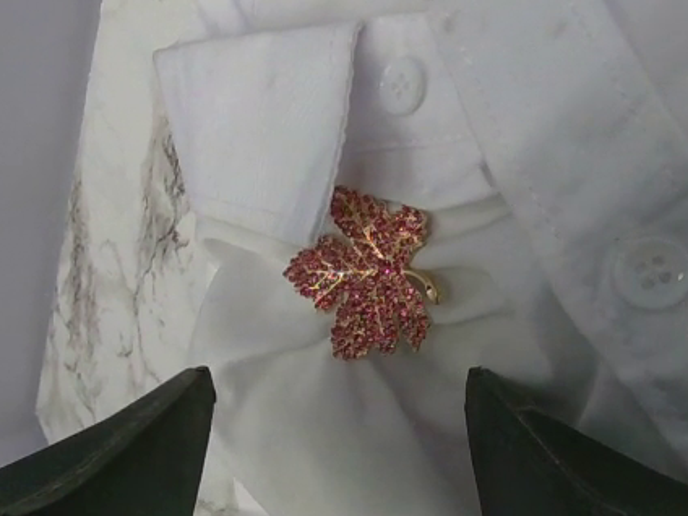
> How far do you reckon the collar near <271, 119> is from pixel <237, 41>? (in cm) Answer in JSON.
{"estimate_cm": 2.6}
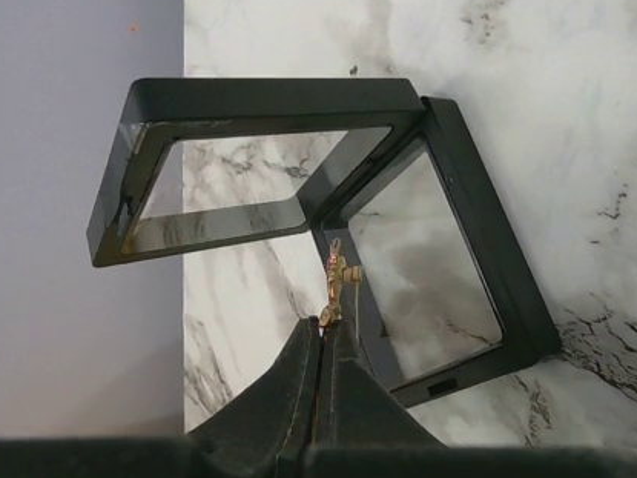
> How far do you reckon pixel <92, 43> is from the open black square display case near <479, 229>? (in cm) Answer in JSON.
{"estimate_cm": 24.9}
